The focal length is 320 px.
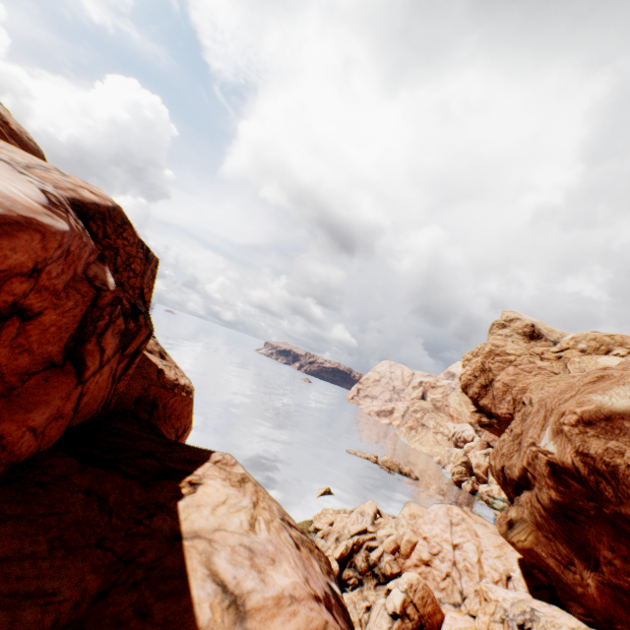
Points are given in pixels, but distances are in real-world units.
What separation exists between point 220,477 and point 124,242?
9.50 m

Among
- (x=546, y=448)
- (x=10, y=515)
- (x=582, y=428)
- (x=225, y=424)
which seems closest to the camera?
(x=10, y=515)

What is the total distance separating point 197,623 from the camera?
6.04m

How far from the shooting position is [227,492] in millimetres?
9648

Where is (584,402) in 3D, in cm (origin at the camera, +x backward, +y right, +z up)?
(-1775, 1517, -491)

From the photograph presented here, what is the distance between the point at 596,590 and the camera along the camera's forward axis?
17.7 metres

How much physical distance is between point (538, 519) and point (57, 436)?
2637 centimetres

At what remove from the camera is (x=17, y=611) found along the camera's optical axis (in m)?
4.77

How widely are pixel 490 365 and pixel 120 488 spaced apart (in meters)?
61.2

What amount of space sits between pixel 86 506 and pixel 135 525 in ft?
3.89

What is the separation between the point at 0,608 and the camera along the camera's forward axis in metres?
4.68

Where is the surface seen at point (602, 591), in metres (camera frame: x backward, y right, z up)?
(-17.44, 15.94, -15.29)

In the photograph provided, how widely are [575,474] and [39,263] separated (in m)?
25.0

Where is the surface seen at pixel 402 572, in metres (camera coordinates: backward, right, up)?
(-30.03, 8.31, -24.54)

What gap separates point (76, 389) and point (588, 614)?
2886cm

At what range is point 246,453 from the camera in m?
53.7

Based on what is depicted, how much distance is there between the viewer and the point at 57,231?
662 centimetres

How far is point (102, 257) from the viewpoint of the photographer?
35.7ft

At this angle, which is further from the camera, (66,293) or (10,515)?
(66,293)

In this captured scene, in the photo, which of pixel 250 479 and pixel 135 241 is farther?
pixel 135 241

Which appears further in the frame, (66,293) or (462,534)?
(462,534)

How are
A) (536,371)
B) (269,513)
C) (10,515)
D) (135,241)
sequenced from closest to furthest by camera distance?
1. (10,515)
2. (269,513)
3. (135,241)
4. (536,371)

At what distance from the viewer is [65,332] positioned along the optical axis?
28.0 feet
